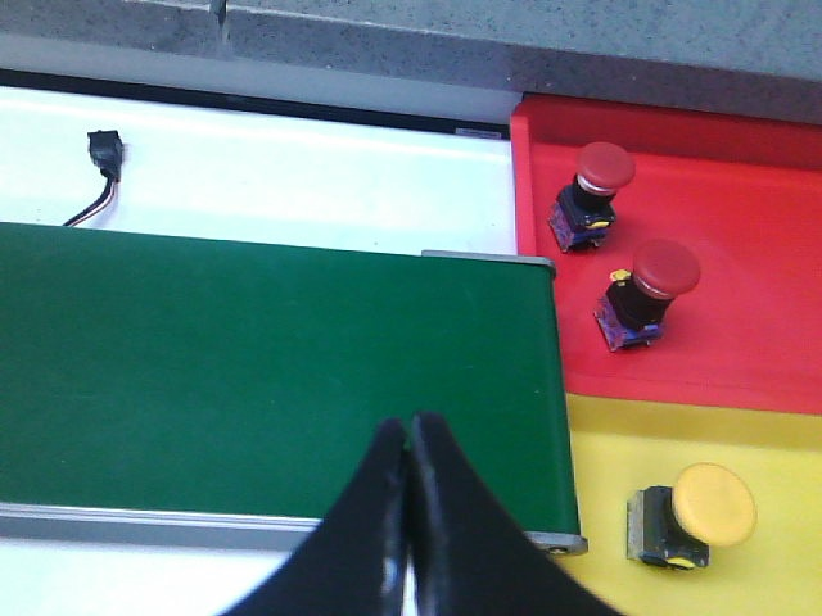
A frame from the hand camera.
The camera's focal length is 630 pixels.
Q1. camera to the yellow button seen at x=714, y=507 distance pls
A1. 288mm

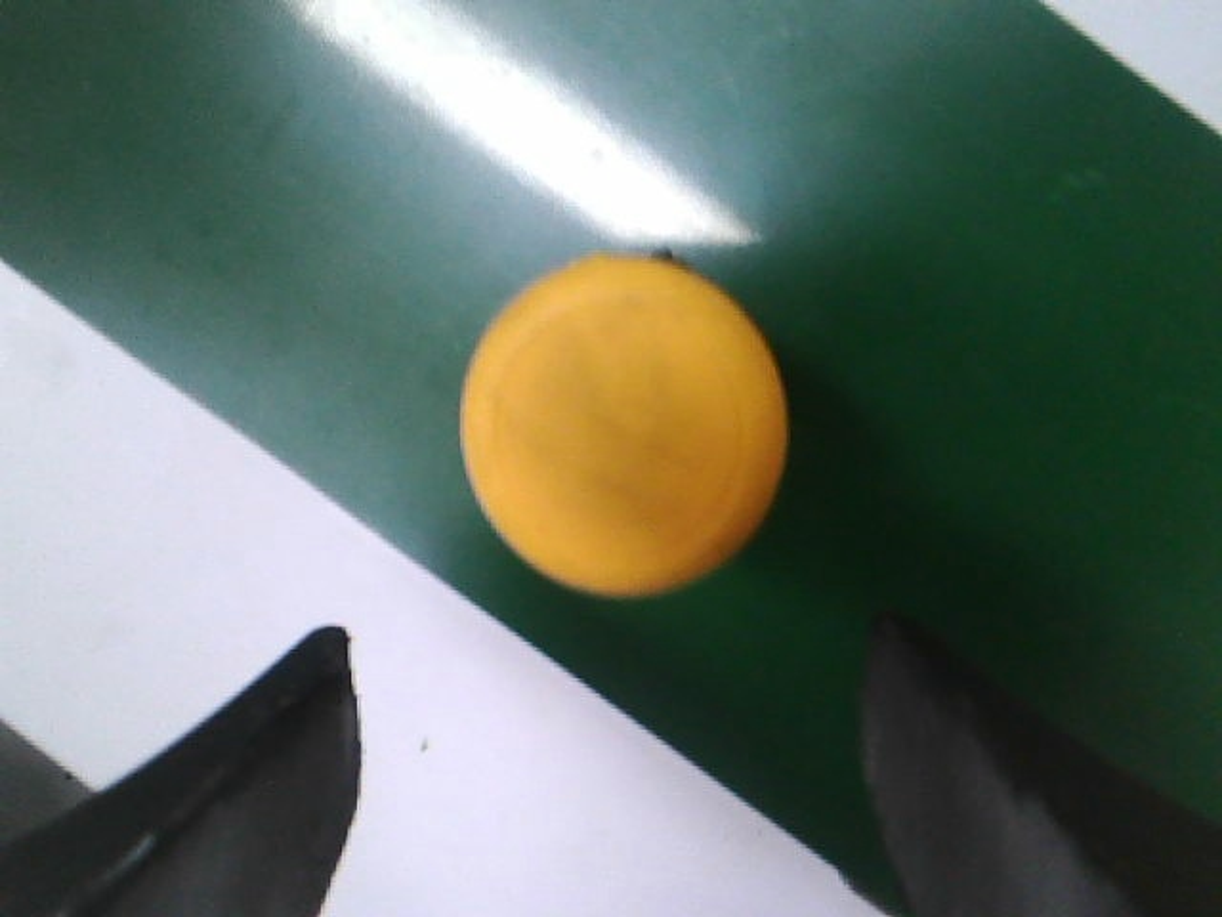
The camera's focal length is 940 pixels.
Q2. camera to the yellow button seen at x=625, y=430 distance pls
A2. 122mm

